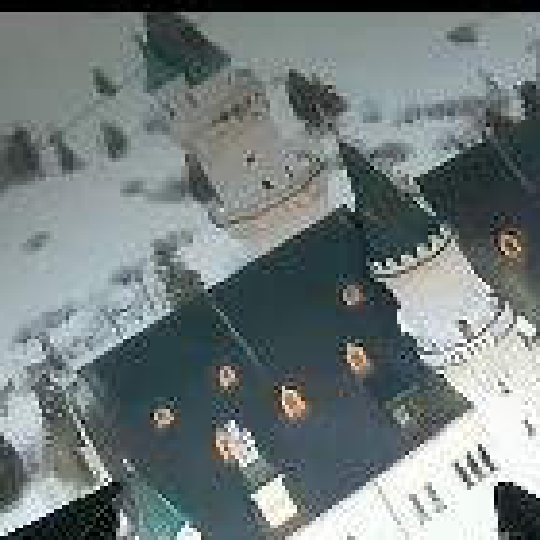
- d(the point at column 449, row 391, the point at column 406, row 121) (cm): 15.9
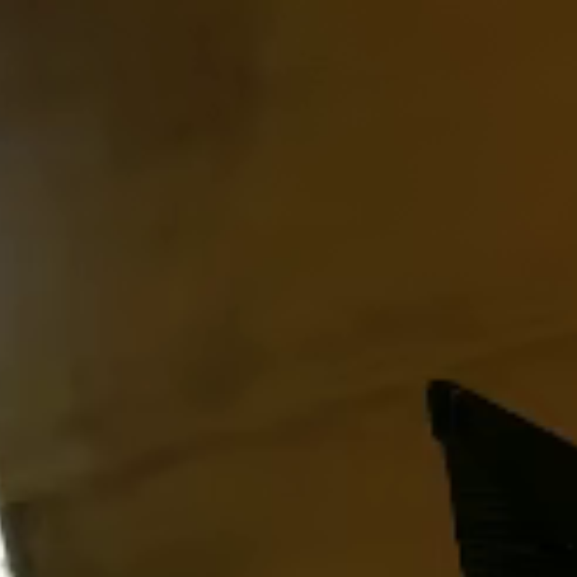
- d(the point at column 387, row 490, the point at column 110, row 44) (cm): 12.6
